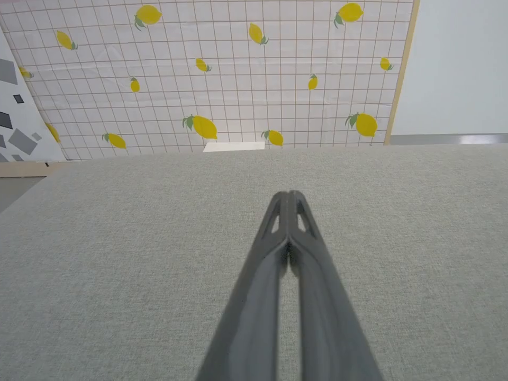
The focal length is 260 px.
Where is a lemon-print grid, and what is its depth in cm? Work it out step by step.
Position in the image: (251, 94)
Opposite edges: (26, 79), (396, 79)
Size in the image = 396 - 26 = 370 px
Physical size ≈ 126.4 cm
Distance = focal length × physical size / size in the image = 260 × 126.4 / 370 = 88.8 cm
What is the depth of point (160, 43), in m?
0.794
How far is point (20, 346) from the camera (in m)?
0.191
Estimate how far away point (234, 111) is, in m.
0.925
